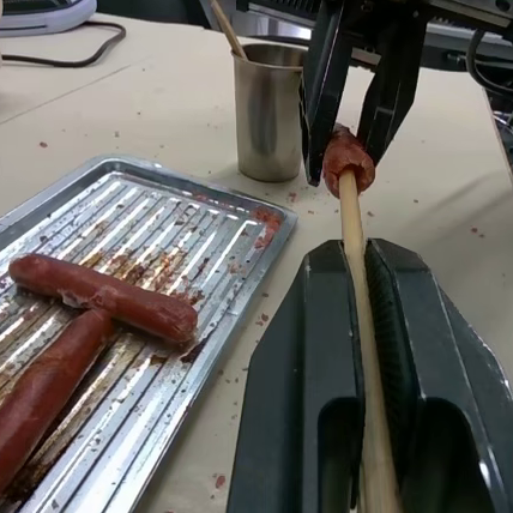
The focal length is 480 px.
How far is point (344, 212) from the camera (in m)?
0.12
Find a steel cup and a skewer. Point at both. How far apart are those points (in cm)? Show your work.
Steel cup: at (266, 112), depth ≈ 32.7 cm
Skewer: at (352, 237), depth ≈ 10.8 cm
Difference across the image ≈ 9.3 cm
Depth difference = 32.7 - 10.8 = 21.9 cm
Straight-line distance = √(difference across the image² + depth difference²) = √(9.3² + 21.9²) = 23.8 cm
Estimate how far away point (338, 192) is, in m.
0.14
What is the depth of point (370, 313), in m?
0.08
